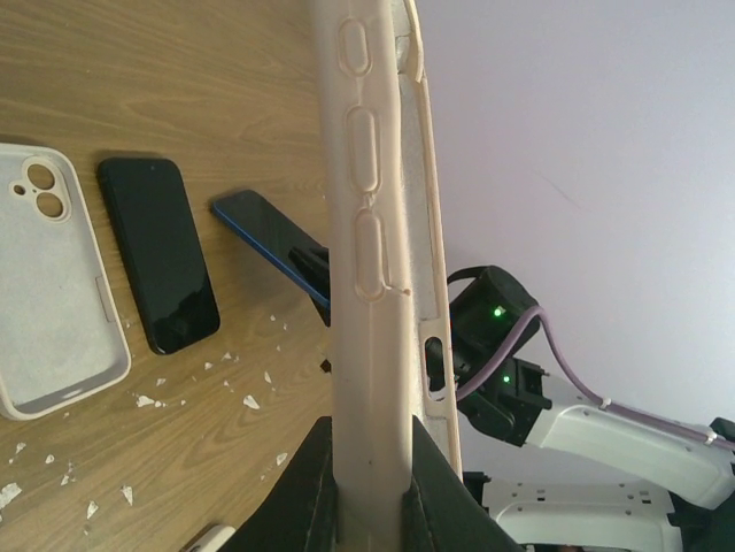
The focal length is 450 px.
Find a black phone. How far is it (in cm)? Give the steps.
Position in the image: (144, 192)
Edge pixels: (133, 159), (190, 343)
Size in pixels = √((190 − 133)² + (343 − 159)²) = 193 px
Physical size ≈ 14.4 cm
Depth = focal length × physical size / size in pixels = 450 × 14.4 / 193 = 33.6 cm
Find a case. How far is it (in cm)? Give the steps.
Position in the image: (64, 351)
Edge pixels: (65, 158), (65, 405)
Size in pixels = 405 − 158 = 247 px
Physical size ≈ 15.2 cm
Depth = focal length × physical size / size in pixels = 450 × 15.2 / 247 = 27.7 cm
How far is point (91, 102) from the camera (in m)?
0.32
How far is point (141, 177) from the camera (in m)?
0.33
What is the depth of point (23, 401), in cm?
24.1
